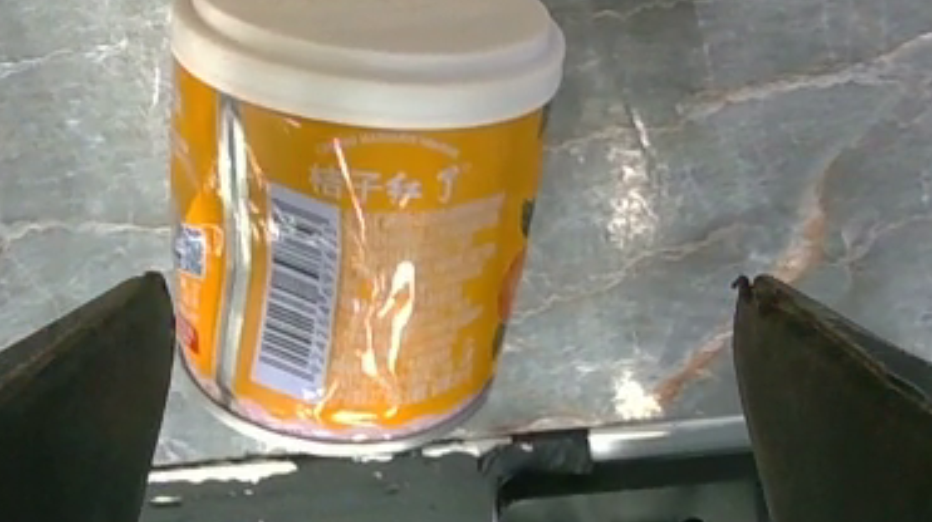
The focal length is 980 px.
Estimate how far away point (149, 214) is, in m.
0.224
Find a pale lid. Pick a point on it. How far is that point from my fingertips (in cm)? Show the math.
Where the fingertips would meet: at (449, 312), depth ~ 14.9 cm
Pale lid: at (365, 36), depth ~ 14.6 cm
Ahead = object depth - fingertip depth = 14.6 - 14.9 = -0.3 cm
Right of the fingertips ~ -1.2 cm
Down from the fingertips ~ -4.1 cm
Total distance = sqrt(ahead**2 + right**2 + down**2) = sqrt((-0.3)**2 + (-1.2)**2 + (-4.1)**2) = 4.3 cm
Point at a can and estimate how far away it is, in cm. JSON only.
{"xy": [365, 91], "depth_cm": 14.1}
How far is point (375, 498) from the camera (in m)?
0.260
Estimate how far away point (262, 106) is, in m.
0.144
